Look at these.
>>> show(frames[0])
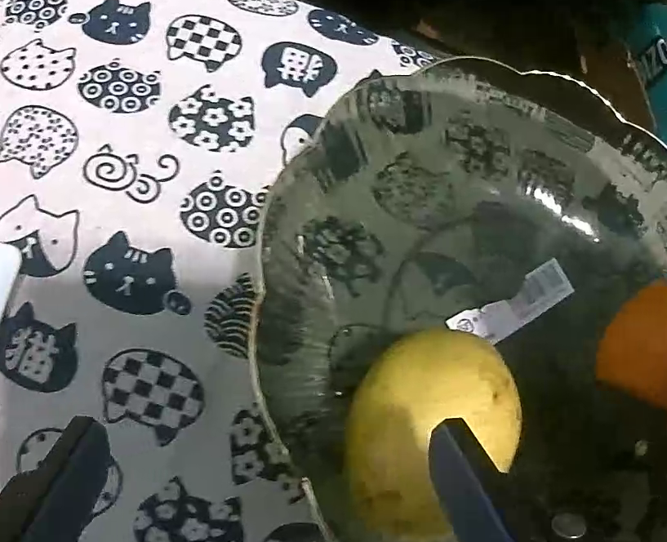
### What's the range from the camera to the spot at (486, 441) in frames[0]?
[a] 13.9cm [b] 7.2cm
[a] 13.9cm

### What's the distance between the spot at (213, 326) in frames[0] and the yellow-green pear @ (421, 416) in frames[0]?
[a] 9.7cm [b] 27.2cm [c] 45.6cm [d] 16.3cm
[a] 9.7cm

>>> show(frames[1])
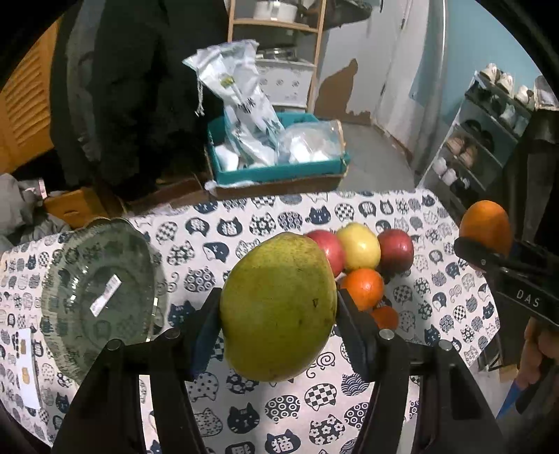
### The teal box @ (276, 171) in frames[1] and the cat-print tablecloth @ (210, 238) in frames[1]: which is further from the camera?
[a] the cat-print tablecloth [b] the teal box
[b] the teal box

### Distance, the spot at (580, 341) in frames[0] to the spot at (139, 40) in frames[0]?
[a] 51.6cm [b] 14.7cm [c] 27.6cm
[c] 27.6cm

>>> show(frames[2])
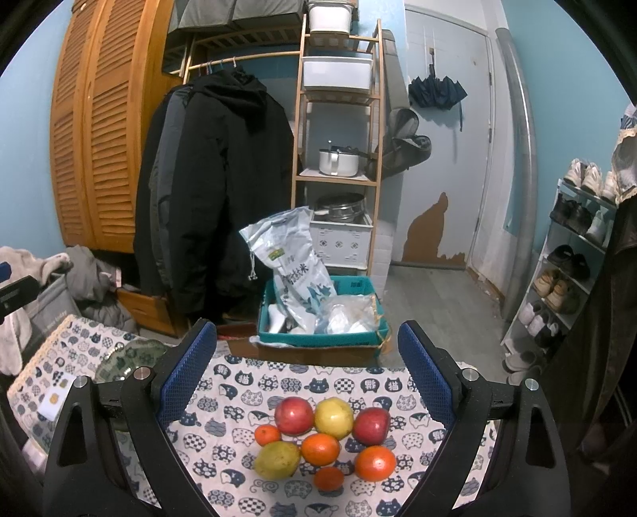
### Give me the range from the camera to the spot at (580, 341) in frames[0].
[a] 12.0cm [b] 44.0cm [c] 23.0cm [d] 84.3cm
[c] 23.0cm

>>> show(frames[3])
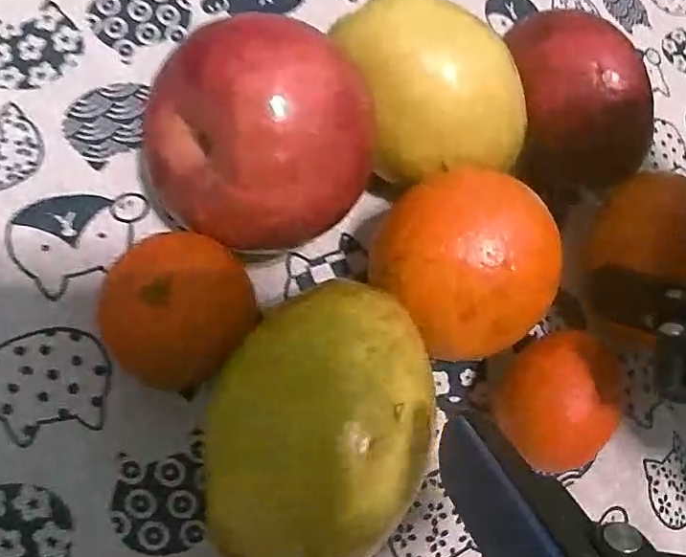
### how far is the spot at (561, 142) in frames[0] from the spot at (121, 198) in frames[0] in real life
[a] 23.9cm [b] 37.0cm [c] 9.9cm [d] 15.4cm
[a] 23.9cm

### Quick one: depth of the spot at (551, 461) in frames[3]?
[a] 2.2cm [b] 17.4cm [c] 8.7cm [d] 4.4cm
[b] 17.4cm

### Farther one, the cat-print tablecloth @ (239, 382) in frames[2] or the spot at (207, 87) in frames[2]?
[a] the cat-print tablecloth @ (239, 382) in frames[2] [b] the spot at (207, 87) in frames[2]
[b] the spot at (207, 87) in frames[2]

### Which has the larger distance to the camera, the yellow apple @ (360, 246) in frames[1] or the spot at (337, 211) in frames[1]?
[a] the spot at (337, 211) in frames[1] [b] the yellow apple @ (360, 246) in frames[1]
[a] the spot at (337, 211) in frames[1]

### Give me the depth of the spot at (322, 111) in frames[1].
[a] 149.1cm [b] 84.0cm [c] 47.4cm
[a] 149.1cm

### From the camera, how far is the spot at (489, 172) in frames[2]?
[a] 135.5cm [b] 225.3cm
[a] 135.5cm

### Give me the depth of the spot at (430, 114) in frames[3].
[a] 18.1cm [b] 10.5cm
[a] 18.1cm

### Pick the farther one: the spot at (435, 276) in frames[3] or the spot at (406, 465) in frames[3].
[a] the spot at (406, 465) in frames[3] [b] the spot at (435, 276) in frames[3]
[b] the spot at (435, 276) in frames[3]

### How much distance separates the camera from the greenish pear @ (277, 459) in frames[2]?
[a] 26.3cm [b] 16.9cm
[a] 26.3cm

